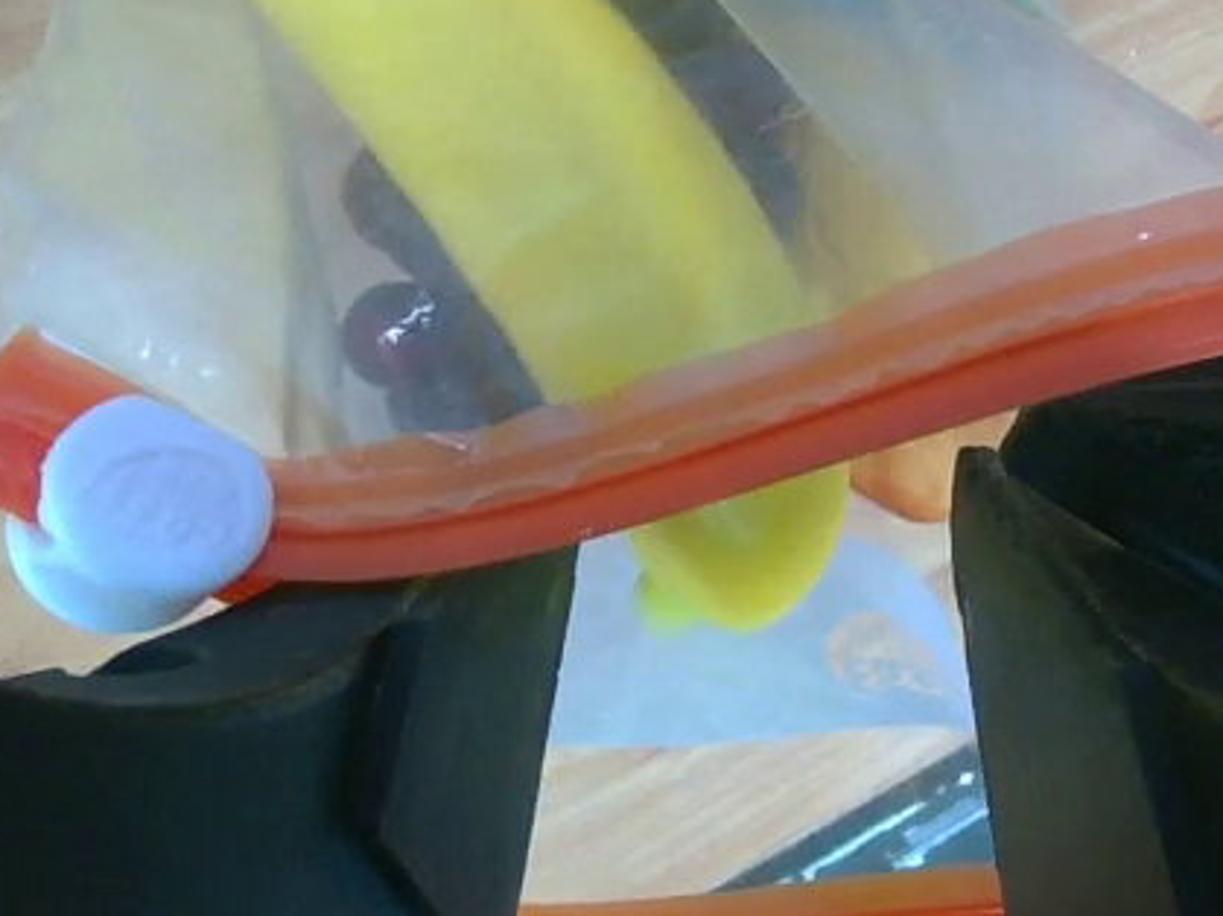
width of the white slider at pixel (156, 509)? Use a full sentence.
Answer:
The white slider at pixel (156, 509) measures 1.7 centimeters across.
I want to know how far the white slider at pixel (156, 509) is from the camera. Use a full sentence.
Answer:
The camera sees the white slider at pixel (156, 509) at a depth of 9.0 centimeters.
